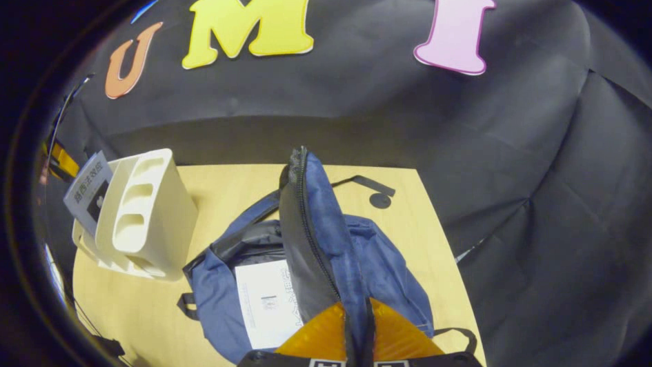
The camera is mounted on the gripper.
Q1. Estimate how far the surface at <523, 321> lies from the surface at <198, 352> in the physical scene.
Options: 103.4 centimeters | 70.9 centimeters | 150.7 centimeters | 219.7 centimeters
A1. 103.4 centimeters

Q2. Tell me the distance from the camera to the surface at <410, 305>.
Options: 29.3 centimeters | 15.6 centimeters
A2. 29.3 centimeters

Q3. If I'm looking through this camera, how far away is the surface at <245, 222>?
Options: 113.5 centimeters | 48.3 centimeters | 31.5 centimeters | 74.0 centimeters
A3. 48.3 centimeters

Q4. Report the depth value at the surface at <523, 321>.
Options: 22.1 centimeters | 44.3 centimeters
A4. 44.3 centimeters

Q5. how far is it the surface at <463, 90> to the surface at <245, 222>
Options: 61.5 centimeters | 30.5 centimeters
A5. 61.5 centimeters

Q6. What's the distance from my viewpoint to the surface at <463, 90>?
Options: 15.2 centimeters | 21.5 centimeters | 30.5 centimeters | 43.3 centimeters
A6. 43.3 centimeters

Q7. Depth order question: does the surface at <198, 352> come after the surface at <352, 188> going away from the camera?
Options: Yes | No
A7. No

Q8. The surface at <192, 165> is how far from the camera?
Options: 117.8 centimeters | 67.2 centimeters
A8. 67.2 centimeters

